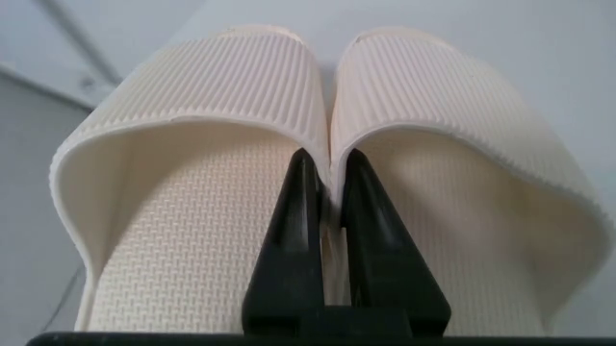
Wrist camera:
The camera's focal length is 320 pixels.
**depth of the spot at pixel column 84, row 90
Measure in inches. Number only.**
31

